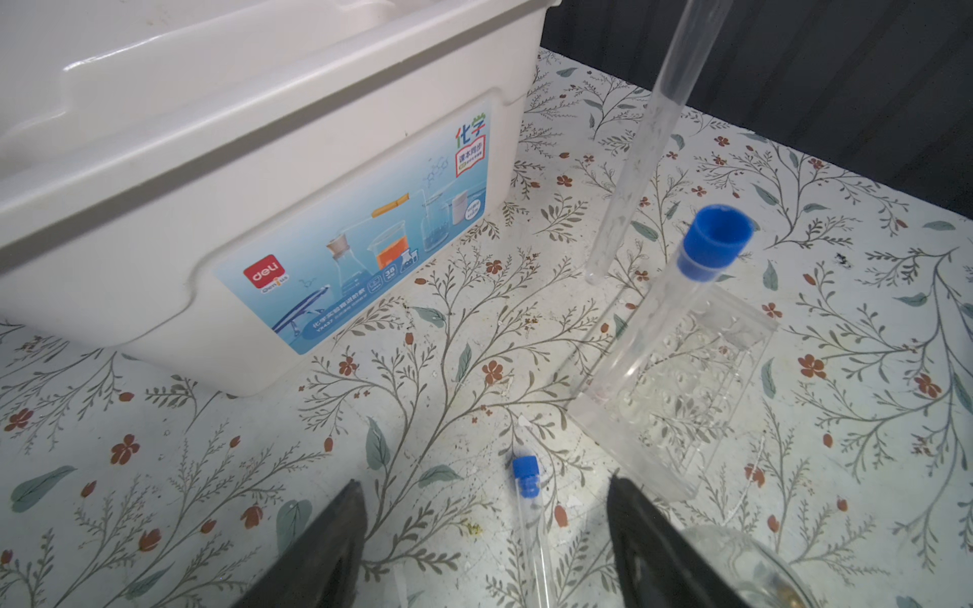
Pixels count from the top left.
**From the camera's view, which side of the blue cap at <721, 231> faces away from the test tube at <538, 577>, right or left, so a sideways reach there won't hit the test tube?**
right

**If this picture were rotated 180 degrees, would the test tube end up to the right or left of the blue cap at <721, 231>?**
right

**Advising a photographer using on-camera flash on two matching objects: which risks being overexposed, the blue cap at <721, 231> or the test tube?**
the blue cap

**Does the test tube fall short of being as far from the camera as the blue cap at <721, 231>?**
no

